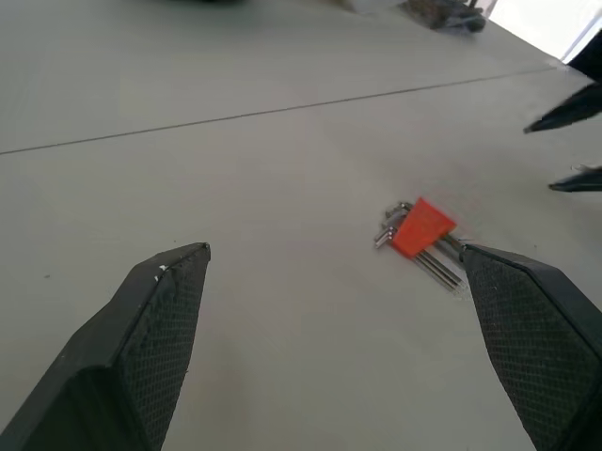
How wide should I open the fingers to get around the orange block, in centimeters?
2.2 centimeters
